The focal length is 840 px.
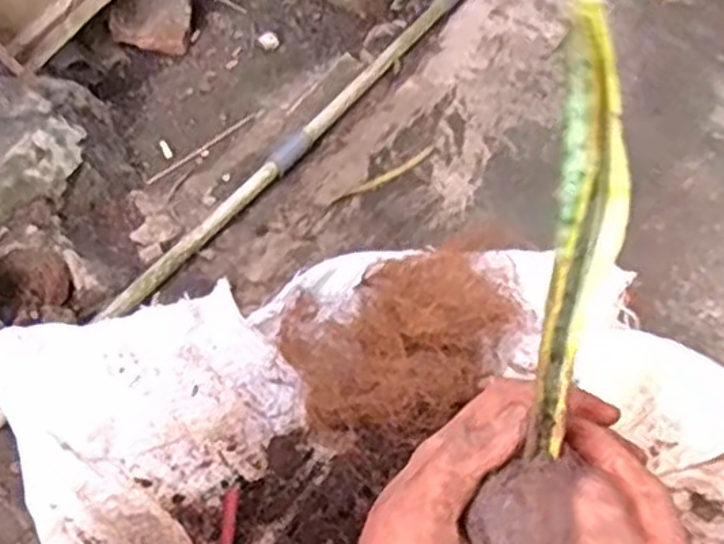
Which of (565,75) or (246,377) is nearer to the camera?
(246,377)

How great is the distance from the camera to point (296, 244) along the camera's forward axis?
3.288 ft

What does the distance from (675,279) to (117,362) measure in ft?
2.15

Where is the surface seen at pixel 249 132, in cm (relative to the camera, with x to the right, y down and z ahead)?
(-15.0, -18.1, 109.5)

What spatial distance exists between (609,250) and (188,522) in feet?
1.91

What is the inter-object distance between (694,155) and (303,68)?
533 millimetres

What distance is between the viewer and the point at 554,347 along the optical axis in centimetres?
32.9

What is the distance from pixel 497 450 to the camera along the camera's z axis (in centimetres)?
33.9

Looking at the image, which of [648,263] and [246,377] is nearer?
[246,377]

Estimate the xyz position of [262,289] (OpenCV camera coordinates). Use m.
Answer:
(-0.115, 0.020, 0.953)

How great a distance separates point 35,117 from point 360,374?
0.47 metres

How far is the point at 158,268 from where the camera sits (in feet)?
3.05

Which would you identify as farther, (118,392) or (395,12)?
(395,12)

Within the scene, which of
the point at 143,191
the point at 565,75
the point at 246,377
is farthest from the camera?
the point at 565,75

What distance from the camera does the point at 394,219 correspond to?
1048mm

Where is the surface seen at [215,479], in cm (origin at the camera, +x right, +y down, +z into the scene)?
(-14.5, 20.4, 80.5)

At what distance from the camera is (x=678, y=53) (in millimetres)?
1279

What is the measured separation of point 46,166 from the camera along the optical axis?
91.2 cm

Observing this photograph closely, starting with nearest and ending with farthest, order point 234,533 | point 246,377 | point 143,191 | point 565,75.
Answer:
point 234,533 < point 246,377 < point 143,191 < point 565,75

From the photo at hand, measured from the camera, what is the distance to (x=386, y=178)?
1.08m

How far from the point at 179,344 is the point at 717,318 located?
61.3 cm

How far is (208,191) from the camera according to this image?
1.02 meters

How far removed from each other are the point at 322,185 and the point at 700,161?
0.50 m
